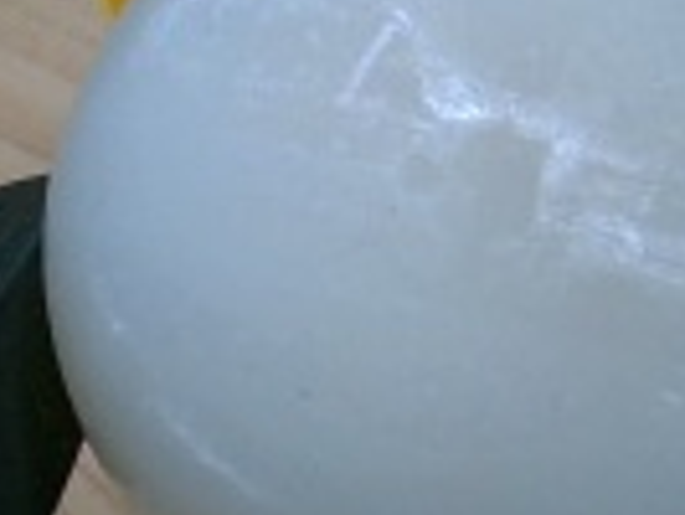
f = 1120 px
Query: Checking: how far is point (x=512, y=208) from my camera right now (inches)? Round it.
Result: I'd say 3 inches.
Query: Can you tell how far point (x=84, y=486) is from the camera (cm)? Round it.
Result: 20 centimetres.
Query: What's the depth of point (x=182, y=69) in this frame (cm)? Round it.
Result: Roughly 8 centimetres from the viewpoint.
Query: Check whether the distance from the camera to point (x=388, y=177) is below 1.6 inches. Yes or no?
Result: No.
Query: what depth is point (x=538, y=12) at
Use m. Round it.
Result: 0.07 metres or so.
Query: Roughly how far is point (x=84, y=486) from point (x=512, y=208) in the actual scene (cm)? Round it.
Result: 15 centimetres
